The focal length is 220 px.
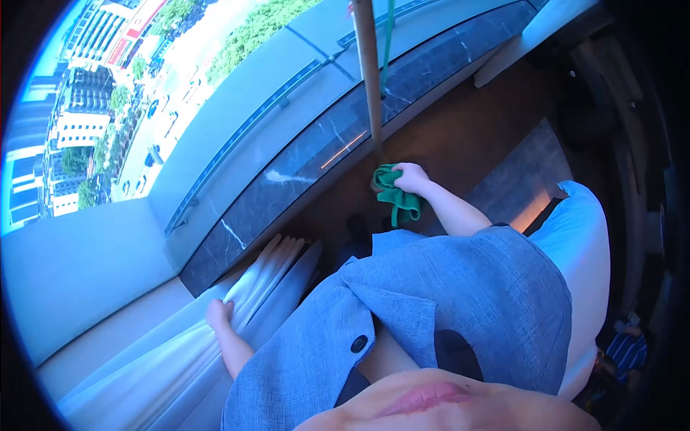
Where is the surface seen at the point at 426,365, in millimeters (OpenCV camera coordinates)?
(69, 118, 139)

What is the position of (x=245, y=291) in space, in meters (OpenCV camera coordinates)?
(-0.306, 0.237, 0.641)

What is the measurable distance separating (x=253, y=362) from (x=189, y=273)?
80.7cm

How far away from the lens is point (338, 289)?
0.265 metres

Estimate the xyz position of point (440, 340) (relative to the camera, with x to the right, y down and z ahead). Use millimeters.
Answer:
(78, 96, 141)

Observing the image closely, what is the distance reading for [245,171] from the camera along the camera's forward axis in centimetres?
67.4

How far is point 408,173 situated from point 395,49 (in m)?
0.425

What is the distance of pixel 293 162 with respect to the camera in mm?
638

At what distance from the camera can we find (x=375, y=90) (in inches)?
14.84

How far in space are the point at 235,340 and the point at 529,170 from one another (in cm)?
164.2

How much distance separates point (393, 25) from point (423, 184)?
608 mm

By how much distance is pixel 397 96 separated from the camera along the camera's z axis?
1.846 feet

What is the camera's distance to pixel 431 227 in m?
0.475

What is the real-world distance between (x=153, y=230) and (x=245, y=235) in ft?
2.140

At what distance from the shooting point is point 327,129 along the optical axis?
0.614m

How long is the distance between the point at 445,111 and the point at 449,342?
55.60 inches

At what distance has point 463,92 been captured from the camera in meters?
1.065

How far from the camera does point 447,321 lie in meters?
0.176
